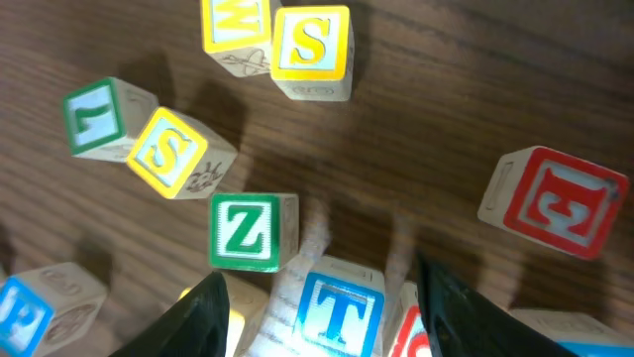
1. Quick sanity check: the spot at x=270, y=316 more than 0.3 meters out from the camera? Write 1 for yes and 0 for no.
0
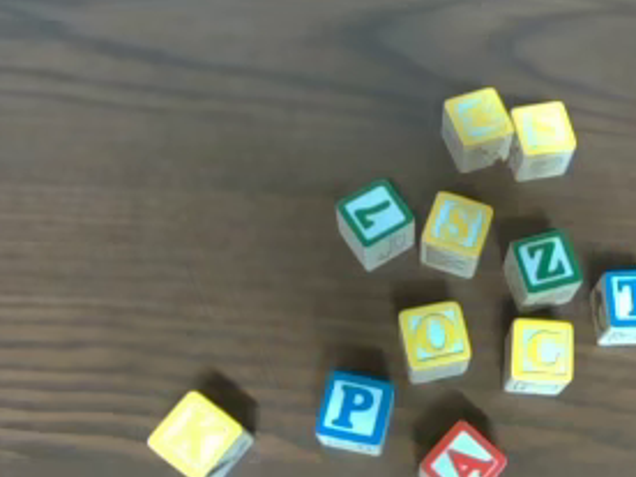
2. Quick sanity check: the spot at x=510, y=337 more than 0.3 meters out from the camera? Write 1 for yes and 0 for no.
1
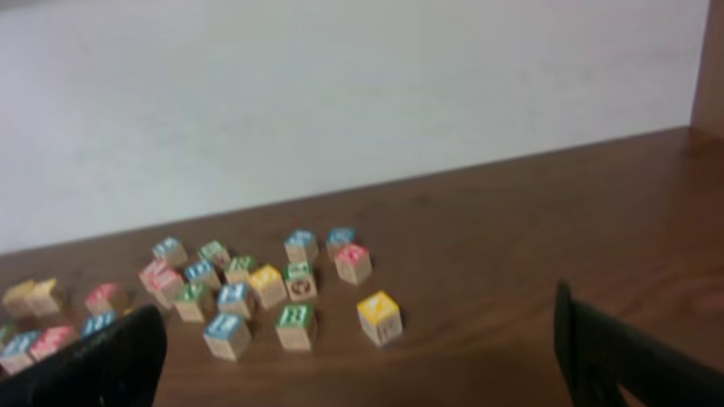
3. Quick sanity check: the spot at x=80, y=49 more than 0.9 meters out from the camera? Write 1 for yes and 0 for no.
0
